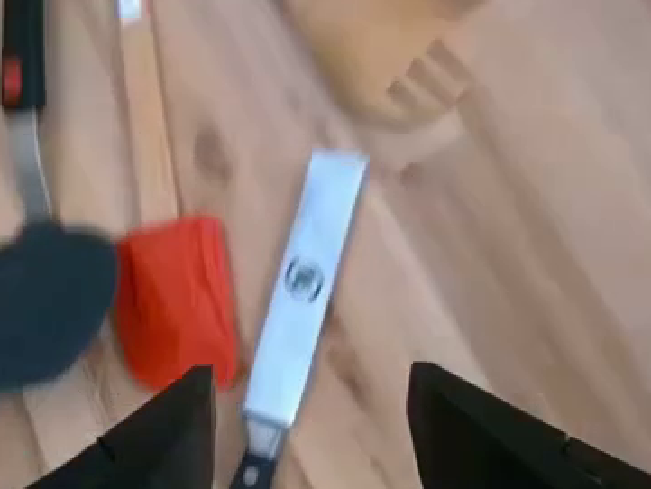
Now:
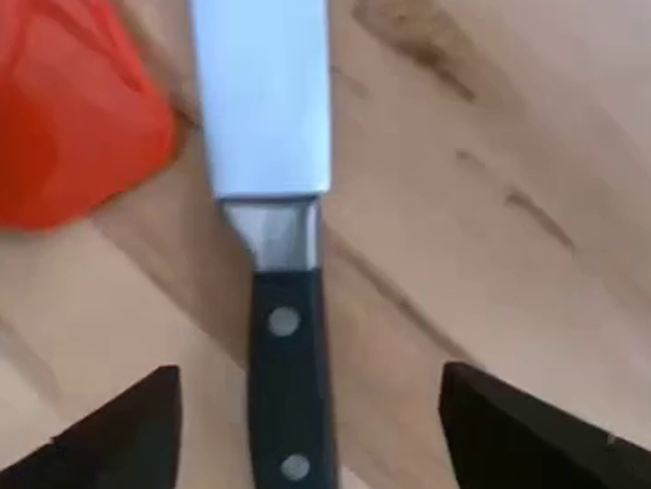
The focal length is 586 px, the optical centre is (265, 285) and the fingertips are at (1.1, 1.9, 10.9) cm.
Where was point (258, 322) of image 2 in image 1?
[239, 474]
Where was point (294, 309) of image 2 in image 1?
[258, 474]
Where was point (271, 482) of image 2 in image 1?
out of view
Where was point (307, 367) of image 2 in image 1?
out of view
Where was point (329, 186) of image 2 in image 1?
[293, 421]
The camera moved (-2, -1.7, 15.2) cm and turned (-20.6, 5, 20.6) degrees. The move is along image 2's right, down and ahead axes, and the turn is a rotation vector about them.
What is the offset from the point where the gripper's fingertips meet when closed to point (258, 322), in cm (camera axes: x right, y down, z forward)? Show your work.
Match in image 1: (239, 474)
Lens distortion: small
Without the rotation = (239, 474) rotated by (20.6, -5, -20.6) degrees = (219, 268)
Disparity in y = 268 - 322 = -54 px
Pixels from centre = 268 - 285 = -17 px
Depth = (focal length × move down - pixels from centre × move ahead) / disparity = (586 × (-1.7) - (-17) × 15.2) / (-54) = (-996.2 - (-258.4)) / (-54) = -737.8 / (-54) = 13.7 cm
Right of the camera = (x - centre x) × depth / focal length = (258 - 265) × 13.7 / 586 = -0.2 cm
Down from the camera = (y - centre y) × depth / focal length = (322 - 285) × 13.7 / 586 = 0.9 cm
Offset = (right, down, depth) - fingertips = (-0.2, 0.9, 13.7) - (1.1, 1.9, 10.9) = (-1.3, -1.0, 2.8) cm
Would the fingertips close on that exact spot? no
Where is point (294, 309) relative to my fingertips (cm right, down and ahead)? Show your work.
Match in image 1: (258, 474)
Lens distortion: small
Without the rotation = (258, 474) rotated by (20.6, -5, -20.6) degrees = (236, 261)
Disparity in x = 236 - 294 = -58 px
Pixels from centre = 236 - 265 = -29 px
Depth = (focal length × move right - pixels from centre × move ahead) / disparity = (586 × (-2) - (-29) × 15.2) / (-58) = (-1172 - (-440.8)) / (-58) = -731.2 / (-58) = 12.6 cm
Right of the camera = (x - centre x) × depth / focal length = (294 - 265) × 12.6 / 586 = 0.6 cm
Down from the camera = (y - centre y) × depth / focal length = (309 - 285) × 12.6 / 586 = 0.5 cm
Offset = (right, down, depth) - fingertips = (0.6, 0.5, 12.6) - (1.1, 1.9, 10.9) = (-0.5, -1.4, 1.7) cm
Would the fingertips close on that exact spot? no
